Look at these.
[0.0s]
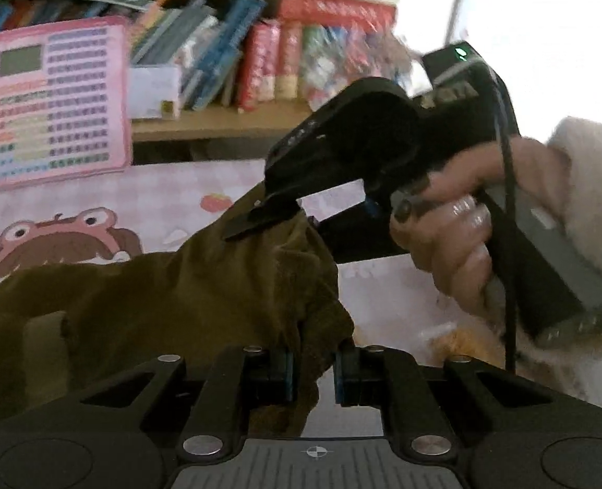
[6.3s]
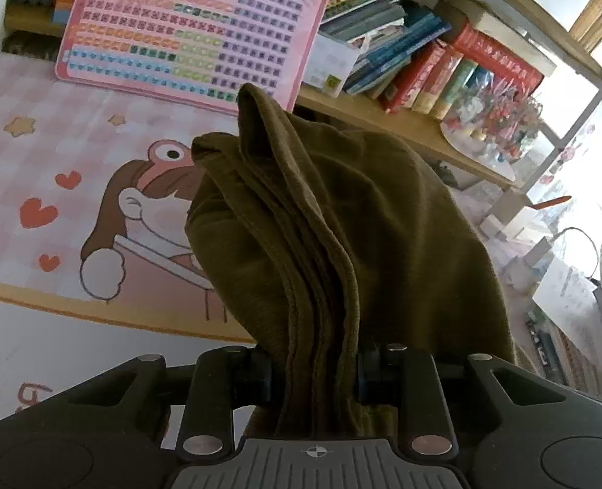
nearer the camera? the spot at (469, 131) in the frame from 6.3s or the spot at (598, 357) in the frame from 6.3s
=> The spot at (598, 357) in the frame from 6.3s.
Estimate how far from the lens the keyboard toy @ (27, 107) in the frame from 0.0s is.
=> 390 mm.
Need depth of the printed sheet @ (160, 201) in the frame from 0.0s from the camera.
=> 429 mm.
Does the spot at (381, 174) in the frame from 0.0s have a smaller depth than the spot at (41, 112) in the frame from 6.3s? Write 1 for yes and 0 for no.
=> 1
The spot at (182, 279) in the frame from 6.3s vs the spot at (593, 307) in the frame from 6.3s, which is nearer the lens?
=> The spot at (182, 279) in the frame from 6.3s.
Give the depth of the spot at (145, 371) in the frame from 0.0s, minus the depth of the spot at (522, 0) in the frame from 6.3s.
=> -306 mm.
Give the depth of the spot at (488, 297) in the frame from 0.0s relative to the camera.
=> 157 mm.
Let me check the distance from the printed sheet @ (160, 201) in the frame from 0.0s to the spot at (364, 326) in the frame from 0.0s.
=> 269 mm.
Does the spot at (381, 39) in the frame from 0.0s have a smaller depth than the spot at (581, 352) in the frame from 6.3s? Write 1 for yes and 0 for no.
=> 0
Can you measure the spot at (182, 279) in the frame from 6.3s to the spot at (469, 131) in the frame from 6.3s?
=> 544 mm.
